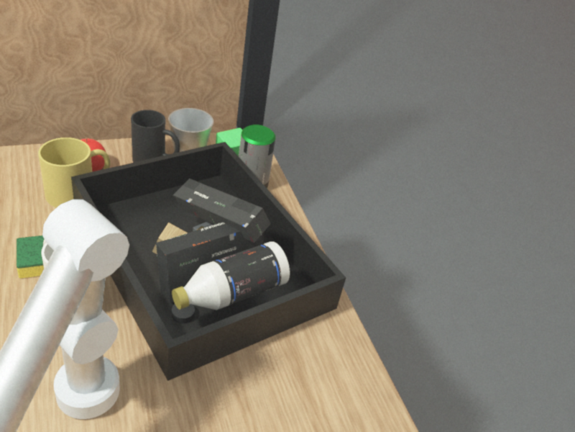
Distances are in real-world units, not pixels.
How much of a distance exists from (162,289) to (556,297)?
62.59 inches

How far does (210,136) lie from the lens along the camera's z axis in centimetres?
130.9

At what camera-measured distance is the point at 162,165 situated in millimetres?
1105

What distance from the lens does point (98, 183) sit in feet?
3.448

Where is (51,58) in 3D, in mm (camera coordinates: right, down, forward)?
(-520, -346, 1313)

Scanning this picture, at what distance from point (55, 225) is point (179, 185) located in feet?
1.778

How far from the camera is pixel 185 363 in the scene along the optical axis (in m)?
0.835

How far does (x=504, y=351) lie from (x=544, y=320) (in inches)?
8.94

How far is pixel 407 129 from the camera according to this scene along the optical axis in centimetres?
276.0

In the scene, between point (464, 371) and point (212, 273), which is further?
point (464, 371)

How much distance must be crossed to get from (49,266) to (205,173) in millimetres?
593

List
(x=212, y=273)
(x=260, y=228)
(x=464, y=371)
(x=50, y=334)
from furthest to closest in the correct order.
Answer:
(x=464, y=371)
(x=260, y=228)
(x=212, y=273)
(x=50, y=334)

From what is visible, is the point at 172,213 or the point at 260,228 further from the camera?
the point at 172,213

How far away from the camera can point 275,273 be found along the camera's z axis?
0.898 meters

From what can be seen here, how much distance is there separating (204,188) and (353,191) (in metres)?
1.394

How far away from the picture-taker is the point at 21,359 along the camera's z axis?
567mm

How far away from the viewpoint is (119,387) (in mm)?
819

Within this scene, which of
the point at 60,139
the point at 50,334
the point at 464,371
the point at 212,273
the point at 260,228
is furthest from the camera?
the point at 464,371

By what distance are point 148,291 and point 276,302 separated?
21.8 centimetres

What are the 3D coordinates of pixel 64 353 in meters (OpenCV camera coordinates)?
(-0.270, 0.167, 0.721)

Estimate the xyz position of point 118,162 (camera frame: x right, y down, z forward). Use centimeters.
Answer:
(-33.9, -10.7, 119.3)

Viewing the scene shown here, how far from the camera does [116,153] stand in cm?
121.4
